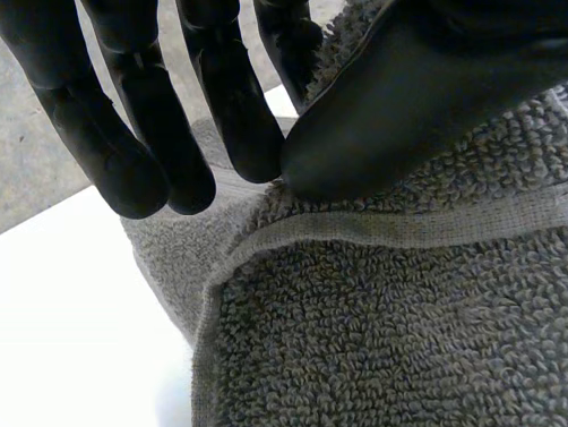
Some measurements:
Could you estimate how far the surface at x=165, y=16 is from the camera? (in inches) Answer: 24.7 in
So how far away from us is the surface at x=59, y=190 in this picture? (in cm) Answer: 62.1 cm
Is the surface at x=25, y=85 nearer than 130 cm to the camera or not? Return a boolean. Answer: True
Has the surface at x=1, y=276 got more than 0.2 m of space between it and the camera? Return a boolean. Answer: True
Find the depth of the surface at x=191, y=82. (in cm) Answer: 67.0 cm
